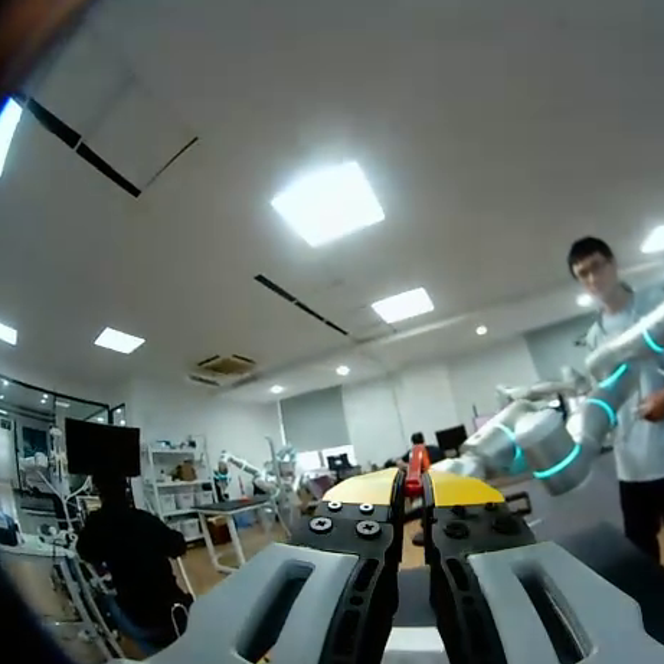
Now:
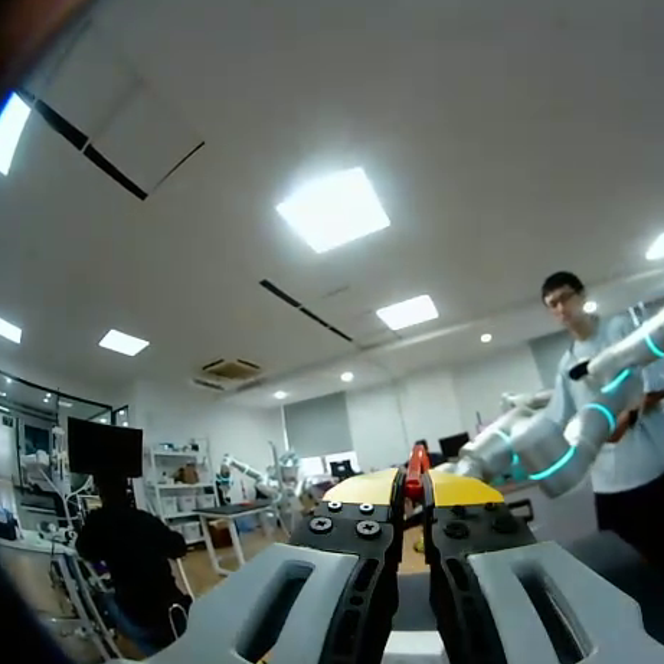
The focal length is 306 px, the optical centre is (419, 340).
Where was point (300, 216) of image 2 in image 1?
[294, 210]
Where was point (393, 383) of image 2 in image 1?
[388, 377]
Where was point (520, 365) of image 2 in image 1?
[515, 357]
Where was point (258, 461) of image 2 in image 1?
[255, 457]
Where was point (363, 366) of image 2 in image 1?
[358, 360]
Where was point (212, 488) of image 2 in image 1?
[210, 485]
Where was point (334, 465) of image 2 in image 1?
[331, 459]
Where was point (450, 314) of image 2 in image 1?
[445, 307]
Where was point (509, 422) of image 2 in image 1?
[511, 417]
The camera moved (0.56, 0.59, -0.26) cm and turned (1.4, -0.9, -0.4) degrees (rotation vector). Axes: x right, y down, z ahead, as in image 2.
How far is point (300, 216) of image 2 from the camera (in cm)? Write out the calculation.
Match in image 1: (294, 210)
Lens distortion: too large to triangulate
Estimated depth: about 168.3 cm
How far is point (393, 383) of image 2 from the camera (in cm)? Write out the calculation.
Match in image 1: (388, 377)
Lens distortion: small
Corrected for the turn = (388, 377) rotated by (-1.4, 0.9, 0.4) degrees = (392, 384)
Shift in x = 392 - 393 = -1 px, too small to triangulate
Estimated depth: about 533.6 cm
